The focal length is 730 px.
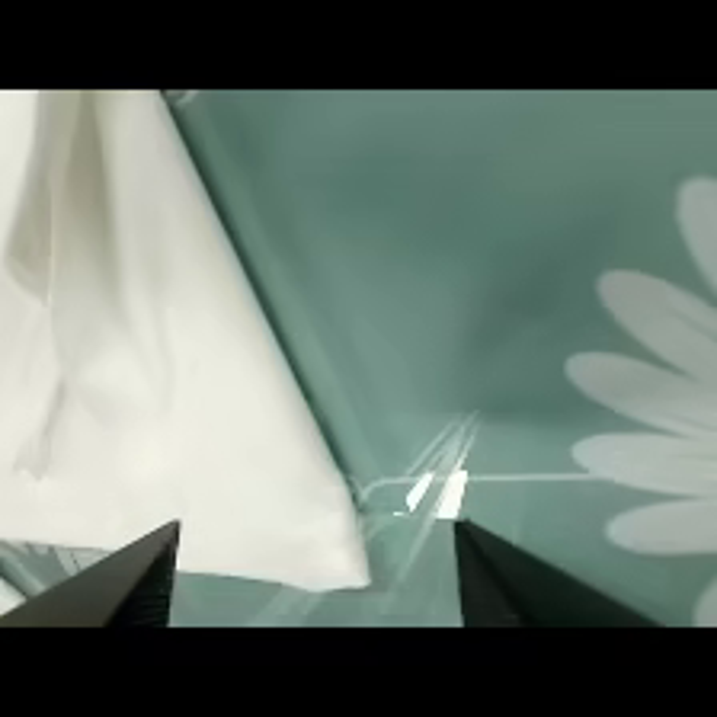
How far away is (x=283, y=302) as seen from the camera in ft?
0.72

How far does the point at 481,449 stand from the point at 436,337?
0.116 ft

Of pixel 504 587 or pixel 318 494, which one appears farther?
pixel 318 494

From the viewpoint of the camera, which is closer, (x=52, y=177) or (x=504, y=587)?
(x=504, y=587)

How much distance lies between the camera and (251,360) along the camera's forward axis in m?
0.23

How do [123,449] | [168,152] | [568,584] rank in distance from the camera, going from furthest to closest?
[123,449] > [168,152] > [568,584]

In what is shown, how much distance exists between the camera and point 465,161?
0.17 m

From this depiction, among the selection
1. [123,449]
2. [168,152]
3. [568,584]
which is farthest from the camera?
[123,449]

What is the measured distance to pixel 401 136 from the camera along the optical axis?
0.17 m

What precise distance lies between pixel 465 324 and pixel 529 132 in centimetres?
5.0

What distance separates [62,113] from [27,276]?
75 millimetres

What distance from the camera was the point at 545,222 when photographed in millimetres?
165

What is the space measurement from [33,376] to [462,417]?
7.62 inches

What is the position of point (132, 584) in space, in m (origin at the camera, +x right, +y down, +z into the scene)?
(-0.038, 0.039, 0.154)

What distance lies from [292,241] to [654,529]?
0.12 meters

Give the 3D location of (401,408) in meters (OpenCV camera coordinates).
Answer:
(0.026, 0.003, 0.215)

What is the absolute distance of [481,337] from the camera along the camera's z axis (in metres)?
0.19

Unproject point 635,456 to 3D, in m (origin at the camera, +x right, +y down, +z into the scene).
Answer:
(0.080, 0.014, 0.182)

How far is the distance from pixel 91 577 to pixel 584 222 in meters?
0.13

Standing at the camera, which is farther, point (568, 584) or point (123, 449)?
point (123, 449)

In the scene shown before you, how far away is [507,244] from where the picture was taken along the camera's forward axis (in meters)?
0.17

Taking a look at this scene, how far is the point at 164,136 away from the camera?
0.688ft

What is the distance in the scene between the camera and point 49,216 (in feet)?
0.84
